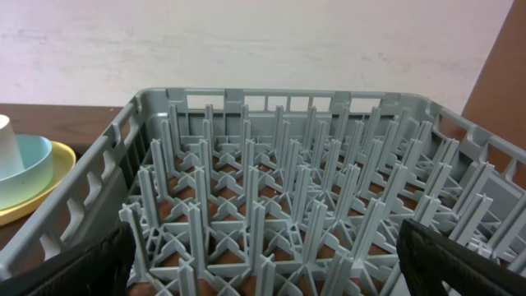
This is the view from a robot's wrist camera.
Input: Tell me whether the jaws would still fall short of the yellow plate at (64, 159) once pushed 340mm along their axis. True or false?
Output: false
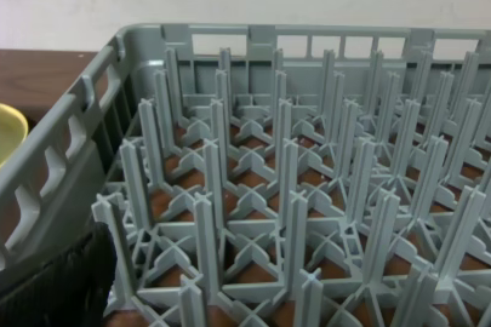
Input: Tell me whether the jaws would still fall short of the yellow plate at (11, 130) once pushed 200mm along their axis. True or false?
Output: true
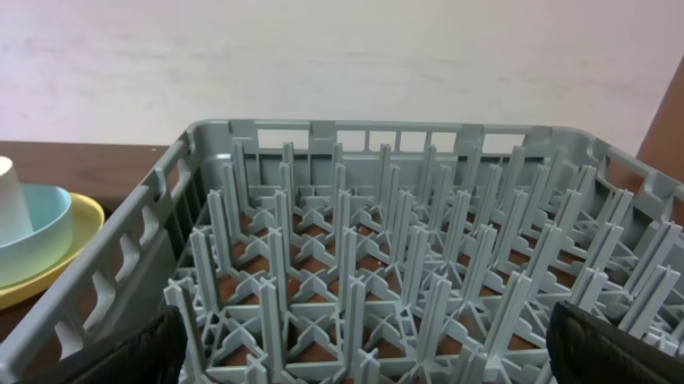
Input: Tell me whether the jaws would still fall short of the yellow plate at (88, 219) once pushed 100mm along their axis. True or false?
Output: true
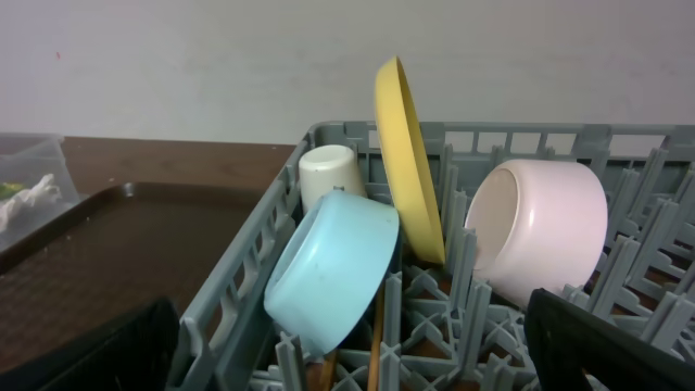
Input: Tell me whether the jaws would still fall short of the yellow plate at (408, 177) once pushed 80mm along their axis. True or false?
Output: true
